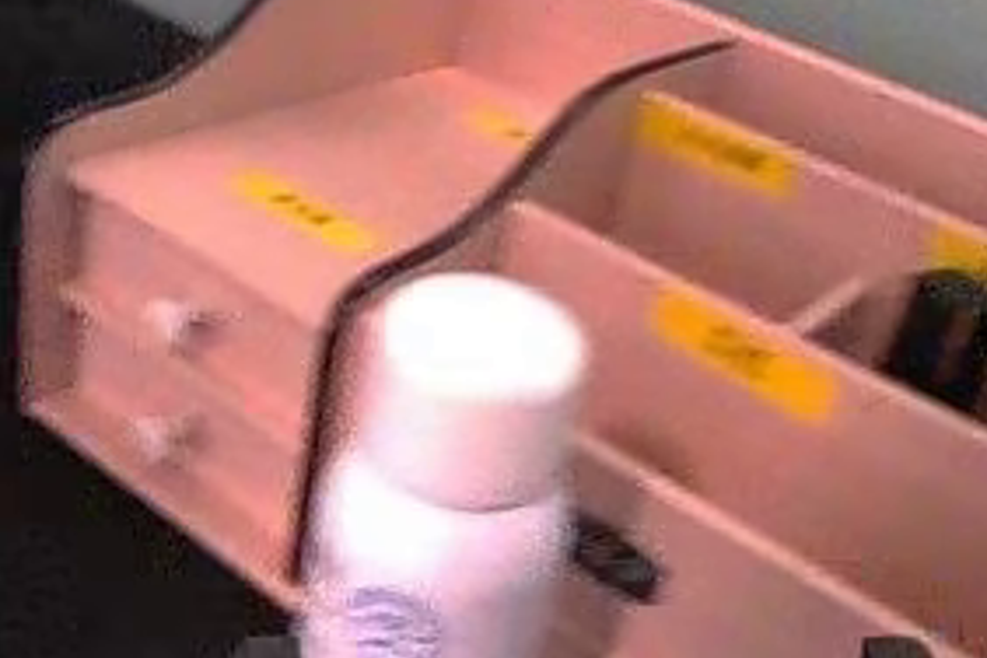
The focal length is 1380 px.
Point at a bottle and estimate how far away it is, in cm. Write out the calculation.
Location: (442, 516)
Edge pixels: (302, 619), (542, 646)
Span in the image = sqrt((542 - 302)^2 + (646 - 619)^2) = 242 px
Physical span: about 4.3 cm
Distance from the camera = focal length * physical span / span in the image = 1380 * 4.3 / 242 = 24.5 cm
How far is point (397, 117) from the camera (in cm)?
45.8
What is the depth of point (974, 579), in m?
0.314
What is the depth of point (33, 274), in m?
0.390
